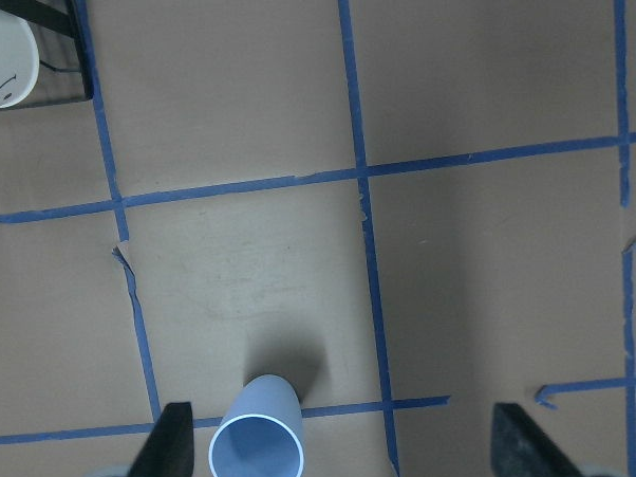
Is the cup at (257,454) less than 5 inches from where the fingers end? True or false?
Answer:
false
